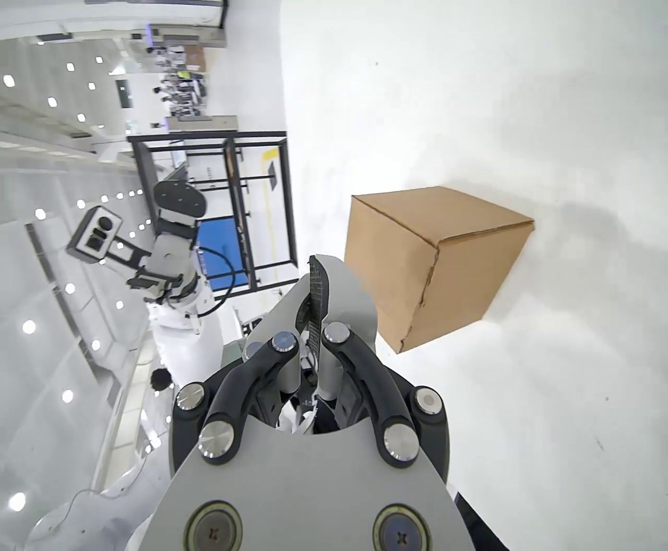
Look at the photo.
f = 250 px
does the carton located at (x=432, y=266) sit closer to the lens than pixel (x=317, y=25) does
yes
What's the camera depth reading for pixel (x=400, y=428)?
About 2.3 inches.
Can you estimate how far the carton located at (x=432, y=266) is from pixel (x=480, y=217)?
It's about 2.1 inches.
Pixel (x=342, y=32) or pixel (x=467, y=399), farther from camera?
Pixel (x=342, y=32) is further away.
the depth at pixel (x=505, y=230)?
About 5.2 inches.
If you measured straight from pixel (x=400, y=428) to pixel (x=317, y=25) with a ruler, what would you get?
Just about 17.6 inches.
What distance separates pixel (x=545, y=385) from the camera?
It's 5.9 inches away.
